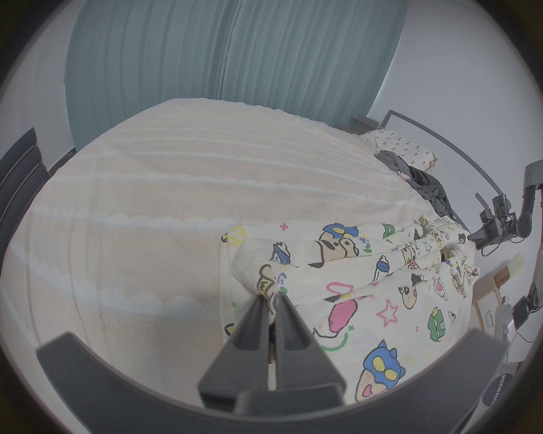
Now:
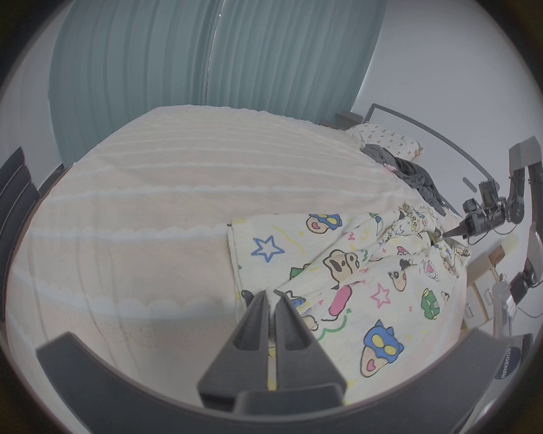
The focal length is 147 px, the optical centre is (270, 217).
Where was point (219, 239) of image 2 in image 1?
[214, 233]
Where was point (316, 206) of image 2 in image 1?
[325, 208]
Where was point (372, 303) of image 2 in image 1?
[378, 321]
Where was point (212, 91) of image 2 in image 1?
[228, 87]
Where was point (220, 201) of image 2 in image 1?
[222, 193]
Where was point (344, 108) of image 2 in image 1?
[360, 113]
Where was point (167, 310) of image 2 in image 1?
[149, 305]
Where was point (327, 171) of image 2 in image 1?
[339, 173]
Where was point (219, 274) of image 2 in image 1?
[209, 272]
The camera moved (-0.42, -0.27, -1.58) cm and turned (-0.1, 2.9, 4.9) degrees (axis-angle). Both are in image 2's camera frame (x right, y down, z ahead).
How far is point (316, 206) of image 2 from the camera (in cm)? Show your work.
Same point in image 1: (325, 208)
Lens distortion: small
With the camera's turn undone = (325, 208) rotated by (0.1, -2.9, -4.9) degrees = (316, 204)
Disparity in y = 204 − 206 = -2 px, too small to triangulate
Depth by eye ≈ 22.3 cm
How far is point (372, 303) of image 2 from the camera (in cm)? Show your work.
Same point in image 1: (378, 321)
Lens distortion: too large to triangulate
Depth by eye ≈ 10.3 cm
